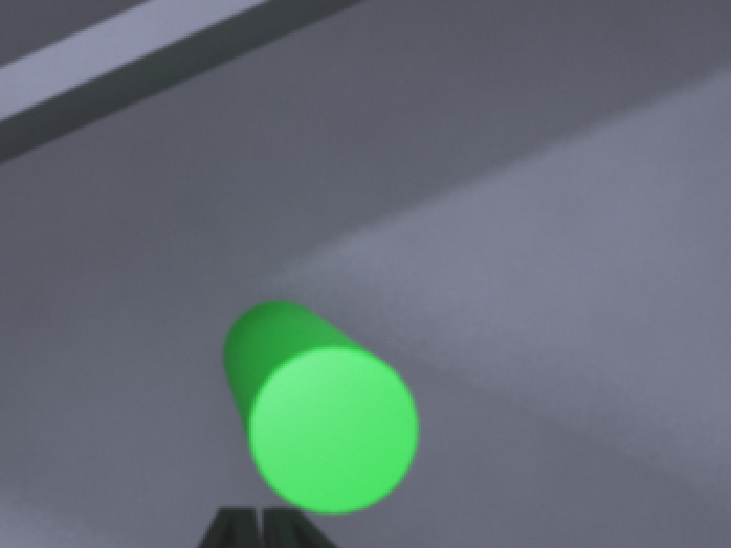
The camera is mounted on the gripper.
In terms of depth, which comes first from the camera: the bin at <514, 183> or the cylinder at <317, 408>?
(1) the cylinder
(2) the bin
(1)

Along the viewing direction, how far away is the point at <95, 503>?
(1) 5.0 in
(2) 8.2 in
(2)

The point at <461, 448> closer than the point at <244, 329>?
(1) Yes
(2) No
(2)

